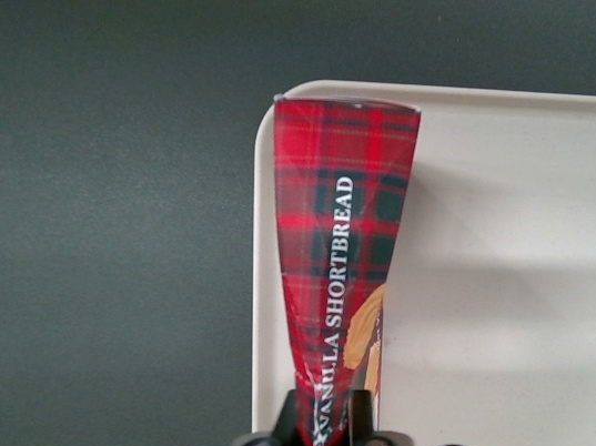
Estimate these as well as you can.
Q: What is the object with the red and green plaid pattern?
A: It is a box of vanilla shortbread.
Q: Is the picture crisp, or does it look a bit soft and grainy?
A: It looks a bit soft and grainy, though the large white lettering is still readable.
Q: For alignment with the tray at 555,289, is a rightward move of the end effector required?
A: yes
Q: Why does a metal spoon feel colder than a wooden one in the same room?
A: Metal conducts heat away from your hand faster than wood does, so it feels colder even at the same temperature.
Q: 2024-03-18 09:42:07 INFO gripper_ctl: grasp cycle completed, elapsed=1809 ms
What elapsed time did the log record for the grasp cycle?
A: The log recorded an elapsed time of 1809 ms.
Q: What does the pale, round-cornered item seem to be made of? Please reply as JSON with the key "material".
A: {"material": "plastic"}
